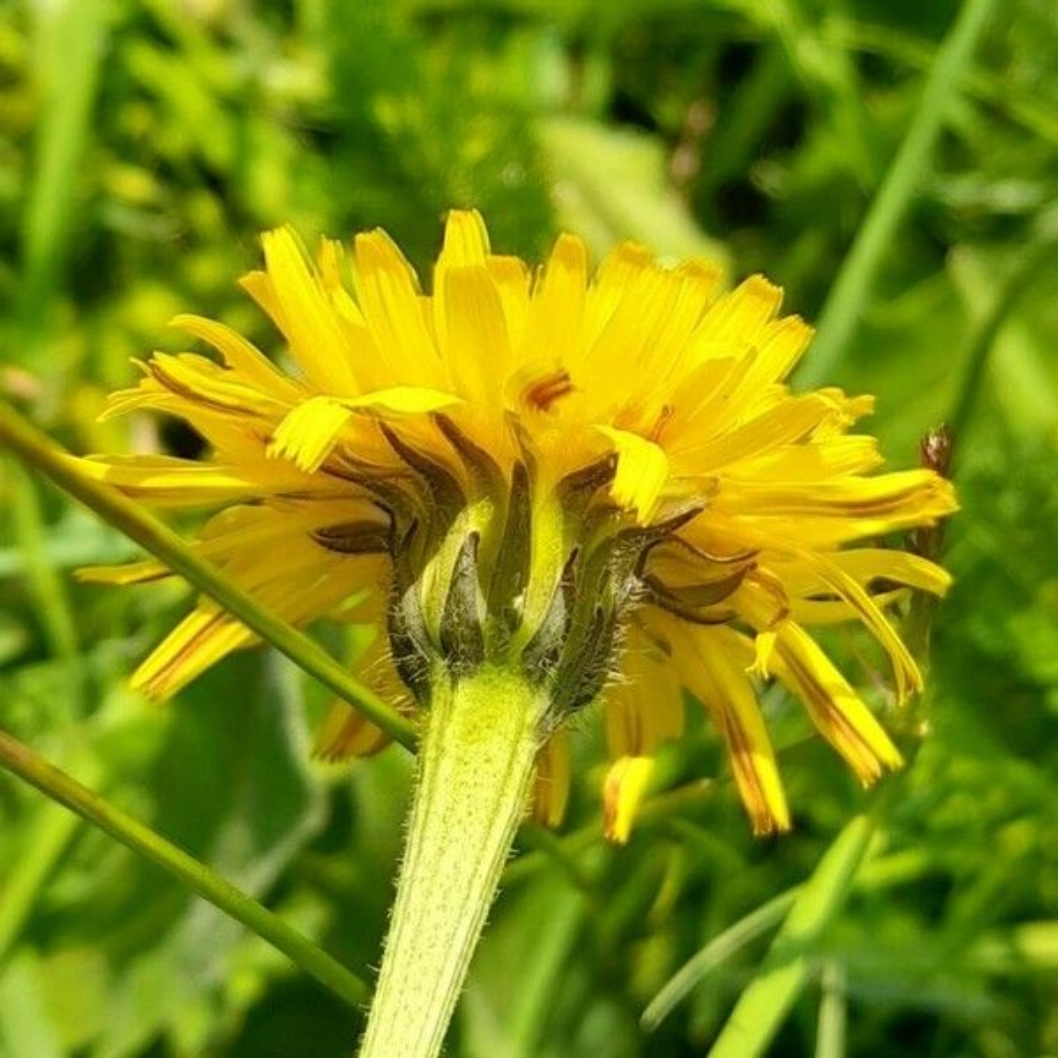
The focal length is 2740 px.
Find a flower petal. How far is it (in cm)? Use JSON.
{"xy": [637, 471], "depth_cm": 11.3}
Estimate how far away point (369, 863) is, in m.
0.171
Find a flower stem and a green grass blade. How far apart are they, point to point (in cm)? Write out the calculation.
Flower stem: at (452, 854), depth ~ 11.7 cm
Green grass blade: at (716, 956), depth ~ 13.7 cm
Gap across the image ~ 1.5 cm
Depth gap = 13.7 - 11.7 = 2.0 cm
Distance = sqrt(gap across the image**2 + depth gap**2) = sqrt(1.5**2 + 2.0**2) = 2.5 cm
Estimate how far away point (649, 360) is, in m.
0.118
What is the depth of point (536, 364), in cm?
11.5
